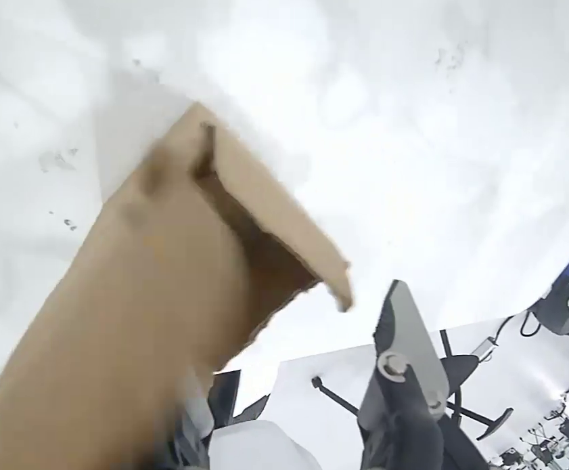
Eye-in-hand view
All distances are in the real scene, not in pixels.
> How distant is the spot at <484, 127> from the spot at <118, 68>?
26.1 cm
> i need the depth for the spot at <488, 54>
23.5 cm
> What distance is the spot at <484, 127> from the camera at?
26.9 cm
> how much deeper in the frame is the spot at <457, 240> than the spot at <483, 128>
6.8 cm
